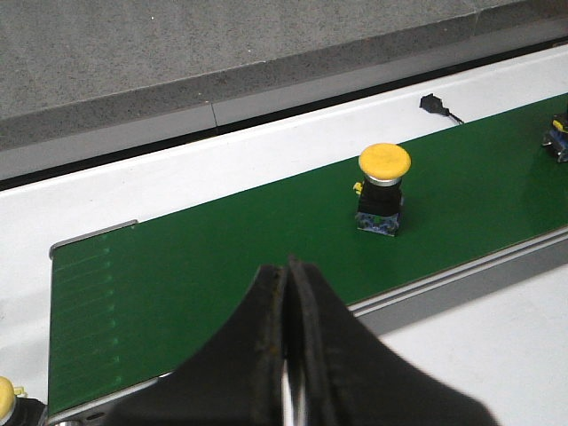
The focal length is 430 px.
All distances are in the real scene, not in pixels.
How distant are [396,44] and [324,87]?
10.7cm

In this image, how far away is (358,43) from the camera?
551 millimetres

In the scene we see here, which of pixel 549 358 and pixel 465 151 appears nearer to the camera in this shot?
pixel 549 358

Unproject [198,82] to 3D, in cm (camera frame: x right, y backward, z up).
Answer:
(-10.3, -52.1, 13.3)

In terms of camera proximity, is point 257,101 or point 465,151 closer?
point 465,151

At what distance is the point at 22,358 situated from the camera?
0.39 meters

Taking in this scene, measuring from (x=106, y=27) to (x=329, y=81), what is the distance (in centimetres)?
32.7

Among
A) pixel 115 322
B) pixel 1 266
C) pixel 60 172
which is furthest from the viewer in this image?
pixel 60 172

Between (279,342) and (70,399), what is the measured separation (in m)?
0.28

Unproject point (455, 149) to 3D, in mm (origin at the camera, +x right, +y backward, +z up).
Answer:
(170, -434, 44)

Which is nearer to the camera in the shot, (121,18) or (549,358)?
(549,358)

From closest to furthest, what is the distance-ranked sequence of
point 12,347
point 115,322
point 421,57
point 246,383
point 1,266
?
point 246,383 → point 115,322 → point 12,347 → point 1,266 → point 421,57

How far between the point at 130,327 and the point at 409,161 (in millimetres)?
242

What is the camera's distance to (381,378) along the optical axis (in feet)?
0.22

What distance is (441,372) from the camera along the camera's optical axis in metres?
0.35

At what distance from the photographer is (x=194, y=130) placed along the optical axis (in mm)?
582

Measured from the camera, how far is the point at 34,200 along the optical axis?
1.734 ft

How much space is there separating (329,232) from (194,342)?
0.14m

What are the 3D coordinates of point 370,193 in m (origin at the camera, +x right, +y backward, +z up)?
(0.068, -0.343, 0.000)

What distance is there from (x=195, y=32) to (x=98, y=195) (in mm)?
253

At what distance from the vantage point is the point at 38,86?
1.719 feet

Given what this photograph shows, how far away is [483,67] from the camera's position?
25.76 inches

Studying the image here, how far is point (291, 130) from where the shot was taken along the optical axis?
584 mm
